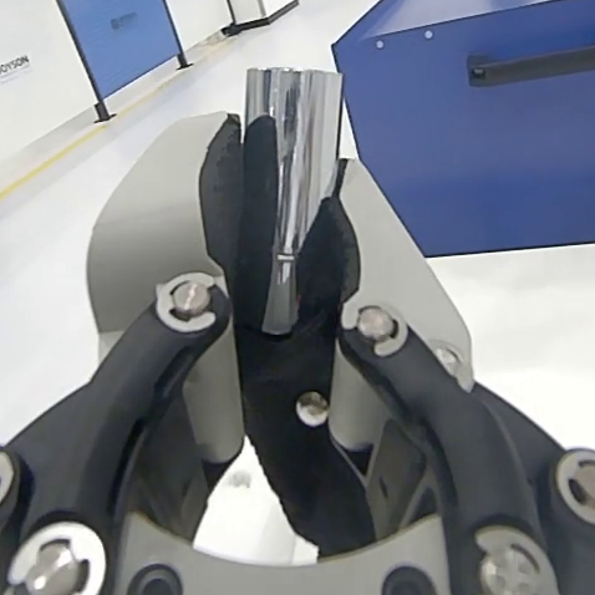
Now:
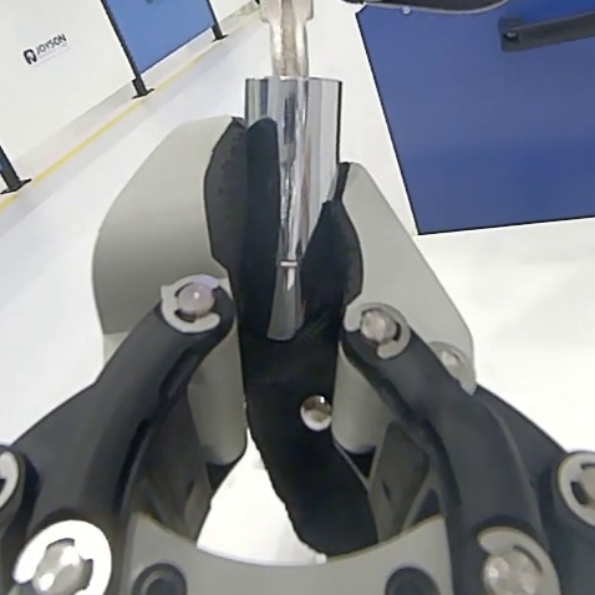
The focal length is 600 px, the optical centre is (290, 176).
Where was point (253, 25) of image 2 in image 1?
[218, 56]
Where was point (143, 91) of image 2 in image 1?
[105, 116]
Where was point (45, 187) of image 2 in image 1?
out of view
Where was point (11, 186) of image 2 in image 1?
out of view
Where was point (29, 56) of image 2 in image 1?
out of view
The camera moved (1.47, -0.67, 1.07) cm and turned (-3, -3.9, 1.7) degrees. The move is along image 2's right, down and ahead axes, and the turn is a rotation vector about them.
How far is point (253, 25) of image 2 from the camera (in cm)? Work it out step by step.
In image 1: (218, 56)
Lens distortion: small
Without the rotation = (218, 56) rotated by (3, 3.9, -1.7) degrees = (255, 25)
Parallax in x = 255 - 253 = 2 px, too small to triangulate
Depth: about 559.6 cm
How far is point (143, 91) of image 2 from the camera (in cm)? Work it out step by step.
In image 1: (105, 116)
Lens distortion: small
Without the rotation = (105, 116) rotated by (3, 3.9, -1.7) degrees = (146, 90)
Parallax in x = 146 - 143 = 3 px, too small to triangulate
Depth: about 454.8 cm
